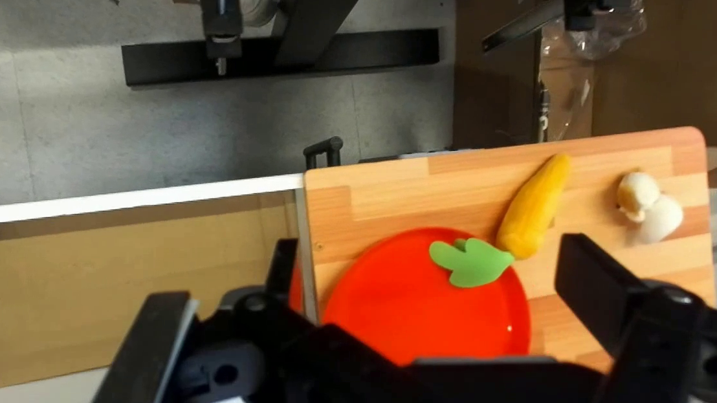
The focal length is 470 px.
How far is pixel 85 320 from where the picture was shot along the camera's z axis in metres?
0.43

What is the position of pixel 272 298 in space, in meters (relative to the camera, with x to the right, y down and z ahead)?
(-0.021, 0.024, 0.115)

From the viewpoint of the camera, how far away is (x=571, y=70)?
108.4 cm

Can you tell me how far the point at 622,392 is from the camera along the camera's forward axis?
7.5cm

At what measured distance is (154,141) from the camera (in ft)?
2.93

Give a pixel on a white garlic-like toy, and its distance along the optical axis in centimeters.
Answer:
[659,217], 42.3 centimeters

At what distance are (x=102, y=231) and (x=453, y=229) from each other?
12.29 inches

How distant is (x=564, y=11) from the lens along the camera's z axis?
363 millimetres

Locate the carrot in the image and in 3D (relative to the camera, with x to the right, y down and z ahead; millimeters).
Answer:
(534,208), at (149, 6, 406)

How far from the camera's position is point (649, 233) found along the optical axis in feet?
1.42

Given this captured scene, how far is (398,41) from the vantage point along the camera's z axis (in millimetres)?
989

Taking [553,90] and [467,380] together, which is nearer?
[467,380]

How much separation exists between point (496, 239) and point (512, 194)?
0.04 meters

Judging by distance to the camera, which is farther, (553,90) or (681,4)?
(553,90)

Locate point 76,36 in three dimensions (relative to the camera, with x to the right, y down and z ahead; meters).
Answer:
(-0.512, -0.300, 0.852)

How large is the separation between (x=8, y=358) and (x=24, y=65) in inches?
24.97

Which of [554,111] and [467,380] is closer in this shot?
[467,380]

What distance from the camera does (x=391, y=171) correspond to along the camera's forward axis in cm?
39.5

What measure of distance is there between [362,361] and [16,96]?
3.245 feet
